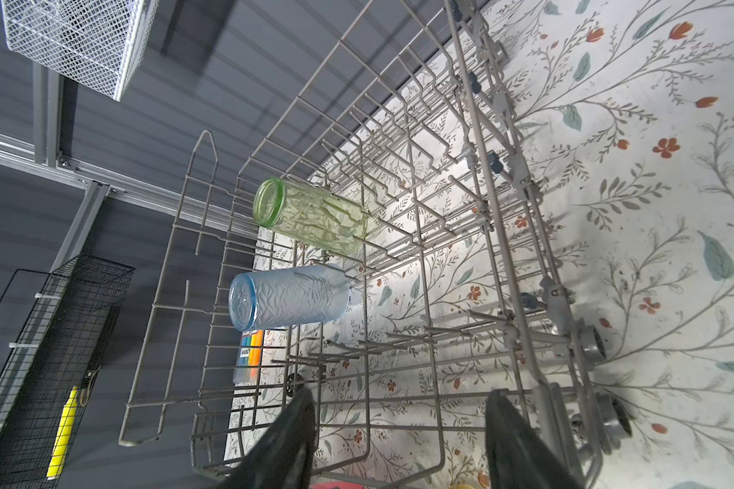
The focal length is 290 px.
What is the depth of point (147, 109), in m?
0.59
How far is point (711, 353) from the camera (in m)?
0.20
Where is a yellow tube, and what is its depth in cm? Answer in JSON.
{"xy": [68, 412], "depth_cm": 48.3}
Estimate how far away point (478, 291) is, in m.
0.33
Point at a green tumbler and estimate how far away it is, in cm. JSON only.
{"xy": [300, 211], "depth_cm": 36.3}
